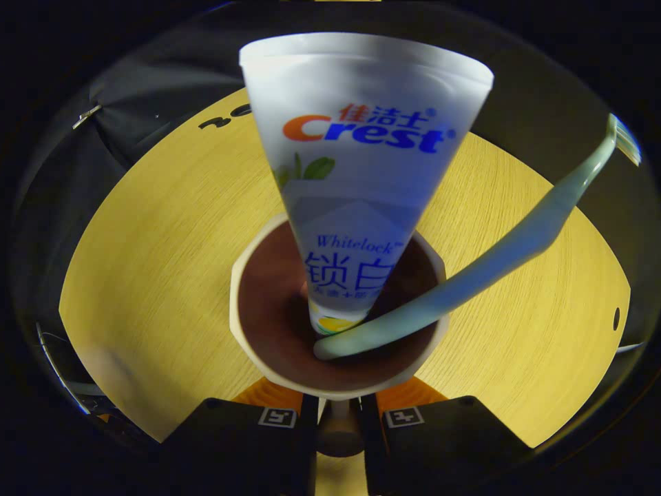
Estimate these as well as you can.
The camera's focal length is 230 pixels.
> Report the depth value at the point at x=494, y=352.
14.6cm.
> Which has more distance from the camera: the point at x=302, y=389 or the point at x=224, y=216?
The point at x=224, y=216.
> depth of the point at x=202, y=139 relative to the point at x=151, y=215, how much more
5.8cm.
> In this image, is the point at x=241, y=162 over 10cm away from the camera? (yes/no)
Yes.
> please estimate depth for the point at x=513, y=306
16.1cm.
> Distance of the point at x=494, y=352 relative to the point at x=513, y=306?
5.7cm.
